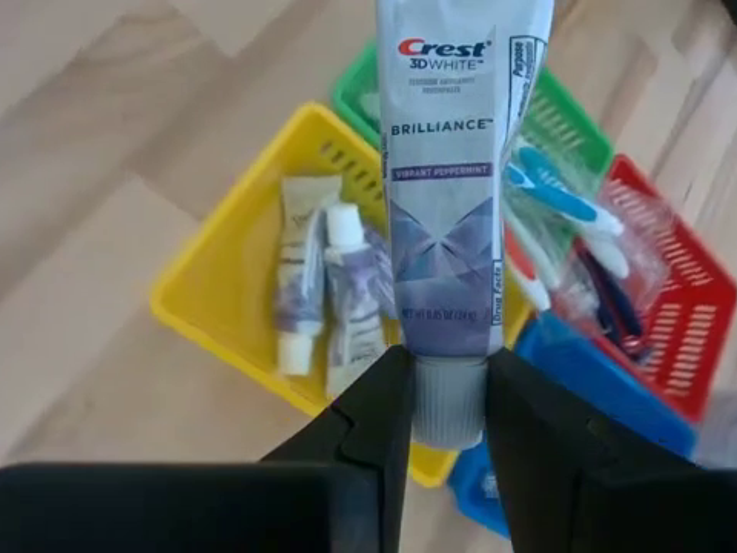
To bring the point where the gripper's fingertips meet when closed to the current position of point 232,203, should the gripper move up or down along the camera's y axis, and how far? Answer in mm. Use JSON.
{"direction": "up", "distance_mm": 49}

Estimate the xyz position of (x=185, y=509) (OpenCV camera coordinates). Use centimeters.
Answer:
(-1.3, 1.6, 3.5)

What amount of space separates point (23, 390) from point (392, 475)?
0.211 meters

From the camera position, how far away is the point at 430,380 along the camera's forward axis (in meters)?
0.096

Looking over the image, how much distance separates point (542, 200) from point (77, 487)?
10.13 inches

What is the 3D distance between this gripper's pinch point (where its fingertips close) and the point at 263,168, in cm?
13.8

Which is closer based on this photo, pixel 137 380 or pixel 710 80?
pixel 137 380

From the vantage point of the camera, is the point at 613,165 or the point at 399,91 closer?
the point at 399,91

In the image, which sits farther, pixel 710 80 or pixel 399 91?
pixel 710 80

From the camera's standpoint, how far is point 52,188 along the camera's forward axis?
0.758ft

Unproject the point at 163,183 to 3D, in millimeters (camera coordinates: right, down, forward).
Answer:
(-98, -45, 249)

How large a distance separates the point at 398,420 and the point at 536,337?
0.201 meters

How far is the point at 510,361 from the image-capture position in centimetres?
9.3

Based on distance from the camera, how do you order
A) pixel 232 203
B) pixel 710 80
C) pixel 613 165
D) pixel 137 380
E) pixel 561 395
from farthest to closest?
pixel 710 80, pixel 613 165, pixel 137 380, pixel 232 203, pixel 561 395

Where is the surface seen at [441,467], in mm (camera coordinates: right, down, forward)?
(35, 91, 234)

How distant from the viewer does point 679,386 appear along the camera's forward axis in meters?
0.324

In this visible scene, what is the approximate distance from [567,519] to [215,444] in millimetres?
216

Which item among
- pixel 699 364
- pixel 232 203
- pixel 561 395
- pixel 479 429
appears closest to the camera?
pixel 561 395

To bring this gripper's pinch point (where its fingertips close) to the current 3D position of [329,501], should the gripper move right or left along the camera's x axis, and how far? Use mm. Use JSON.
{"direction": "left", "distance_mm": 22}

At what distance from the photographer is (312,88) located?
11.16 inches

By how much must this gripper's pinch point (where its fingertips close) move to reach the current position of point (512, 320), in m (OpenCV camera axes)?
(0.056, 0.003, 0.146)

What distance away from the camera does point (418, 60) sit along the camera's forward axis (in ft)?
0.284

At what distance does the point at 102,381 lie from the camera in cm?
23.1

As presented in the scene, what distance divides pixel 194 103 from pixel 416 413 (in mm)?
219

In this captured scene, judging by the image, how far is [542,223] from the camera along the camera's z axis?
260mm

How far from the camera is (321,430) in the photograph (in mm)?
67

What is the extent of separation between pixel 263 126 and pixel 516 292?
0.525 ft
